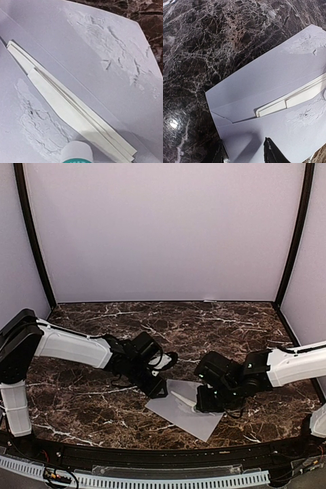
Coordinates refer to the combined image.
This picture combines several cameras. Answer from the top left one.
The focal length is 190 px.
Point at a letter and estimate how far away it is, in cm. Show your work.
Position in the image: (70, 114)
Endpoints: (73, 129), (90, 109)
Size in the image = √((90 - 73)² + (129 - 109)²) = 26 px
Actual size ≈ 1.9 cm
Depth = focal length × actual size / size in the image = 190 × 1.9 / 26 = 13.9 cm
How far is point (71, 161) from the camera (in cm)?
10.3
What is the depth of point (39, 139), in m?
0.145
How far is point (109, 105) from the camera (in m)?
0.124
